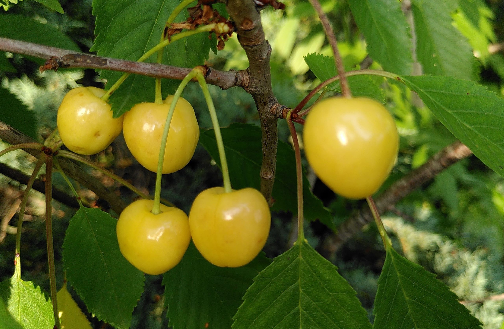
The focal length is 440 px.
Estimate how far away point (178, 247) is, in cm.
12.6
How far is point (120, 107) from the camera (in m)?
0.13
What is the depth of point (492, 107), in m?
0.12
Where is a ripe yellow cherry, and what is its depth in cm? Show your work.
Pixel: (351, 145)
Edges: (331, 97), (370, 194)
Size in the image = sqrt((370 - 331)^2 + (194 - 97)^2) = 105 px
Real size ≈ 2.3 cm
Depth = focal length * real size / size in the image = 440 * 2.3 / 105 = 9.6 cm
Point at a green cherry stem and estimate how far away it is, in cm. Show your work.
Pixel: (164, 139)
Edges: (152, 212), (189, 72)
Size in the image = sqrt((189 - 152)^2 + (212 - 72)^2) = 145 px
Real size ≈ 3.9 cm
Depth = focal length * real size / size in the image = 440 * 3.9 / 145 = 11.8 cm
